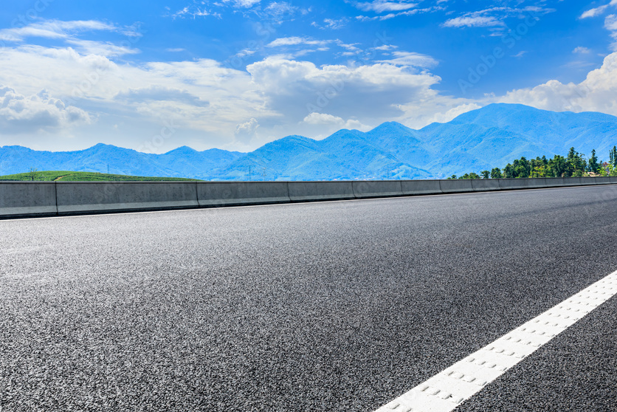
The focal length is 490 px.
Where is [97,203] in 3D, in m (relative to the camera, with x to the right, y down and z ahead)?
(-5.61, -0.07, 12.89)

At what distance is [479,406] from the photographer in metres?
2.28

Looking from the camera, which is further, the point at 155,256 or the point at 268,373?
the point at 155,256

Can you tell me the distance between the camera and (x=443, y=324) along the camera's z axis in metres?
3.52

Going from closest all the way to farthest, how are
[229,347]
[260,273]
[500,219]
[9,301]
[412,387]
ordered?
[412,387]
[229,347]
[9,301]
[260,273]
[500,219]

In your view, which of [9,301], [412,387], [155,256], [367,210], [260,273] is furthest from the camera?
[367,210]

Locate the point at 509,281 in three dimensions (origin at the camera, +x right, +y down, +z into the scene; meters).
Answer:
(2.01, 0.76, 4.96)

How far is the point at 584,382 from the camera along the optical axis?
8.36ft

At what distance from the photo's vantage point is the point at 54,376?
8.35ft

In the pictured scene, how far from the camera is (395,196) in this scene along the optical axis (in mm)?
23402

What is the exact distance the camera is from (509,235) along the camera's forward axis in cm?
833

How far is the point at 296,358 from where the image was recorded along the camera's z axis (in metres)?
2.82

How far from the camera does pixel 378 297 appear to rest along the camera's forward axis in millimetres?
4218

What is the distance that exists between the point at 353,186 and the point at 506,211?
8.90 metres

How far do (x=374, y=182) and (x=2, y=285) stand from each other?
19.2 metres

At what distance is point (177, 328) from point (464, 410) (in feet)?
6.42

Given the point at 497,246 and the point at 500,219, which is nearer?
the point at 497,246

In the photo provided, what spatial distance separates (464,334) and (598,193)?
25680 mm

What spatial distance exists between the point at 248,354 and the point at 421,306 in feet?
5.46

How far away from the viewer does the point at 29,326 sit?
337 centimetres

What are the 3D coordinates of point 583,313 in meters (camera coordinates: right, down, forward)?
(2.11, 0.83, 3.84)

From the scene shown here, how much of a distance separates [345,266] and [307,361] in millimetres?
2843

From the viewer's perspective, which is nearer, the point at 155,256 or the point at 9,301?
the point at 9,301
